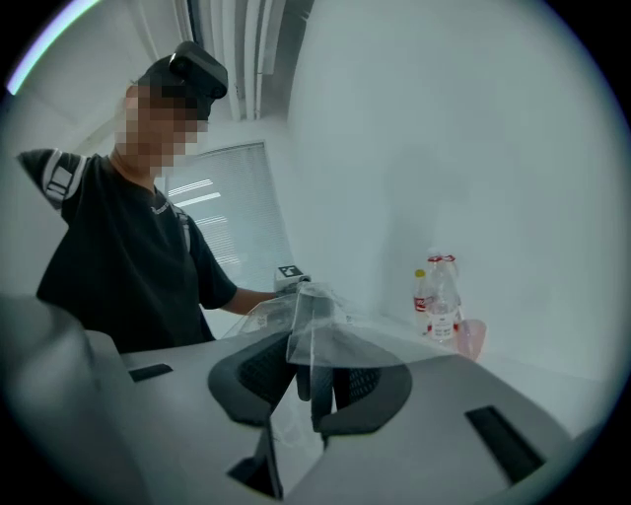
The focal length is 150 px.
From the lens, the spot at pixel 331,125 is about 0.670 metres away.
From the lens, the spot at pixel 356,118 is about 0.491 metres away.
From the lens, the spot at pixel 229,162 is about 1.308 metres away.
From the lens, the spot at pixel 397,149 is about 0.385 metres away.
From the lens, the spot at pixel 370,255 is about 0.683 metres away.
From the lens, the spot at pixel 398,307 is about 0.562 metres away.
